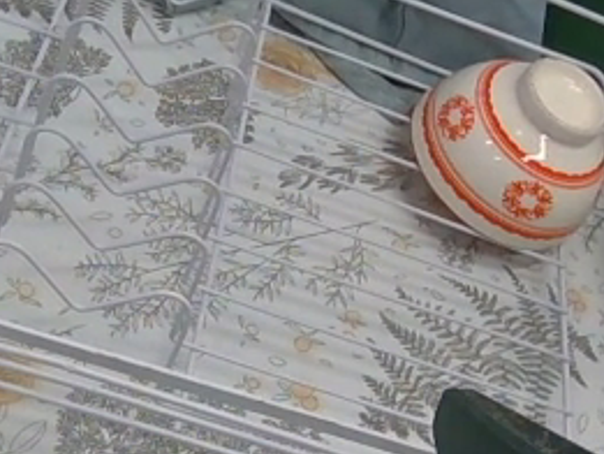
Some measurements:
Estimate how far from the lens the spot at pixel (269,110) is.
=> 51.9 cm from the camera.
From where the camera is, is the spot at pixel (302,316) the more distant one compared to the spot at pixel (413,56)?
=> no
Give me the depth of the spot at pixel (313,364).
=> Maybe 44.5 cm.
